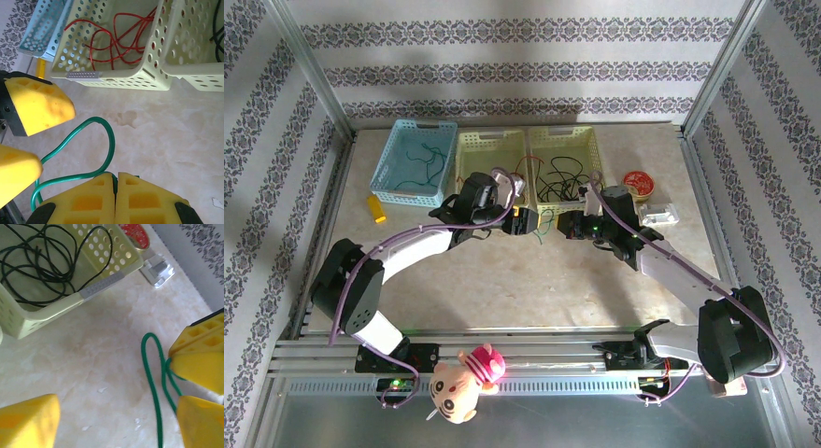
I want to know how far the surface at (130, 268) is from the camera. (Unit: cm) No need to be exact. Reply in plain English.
Approximately 26 cm.
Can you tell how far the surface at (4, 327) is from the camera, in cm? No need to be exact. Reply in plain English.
Its depth is about 22 cm.
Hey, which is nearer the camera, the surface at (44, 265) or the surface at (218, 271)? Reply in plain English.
The surface at (44, 265) is closest.
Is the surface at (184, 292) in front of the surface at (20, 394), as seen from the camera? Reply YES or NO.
NO.
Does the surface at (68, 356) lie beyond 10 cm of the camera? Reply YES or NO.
YES.
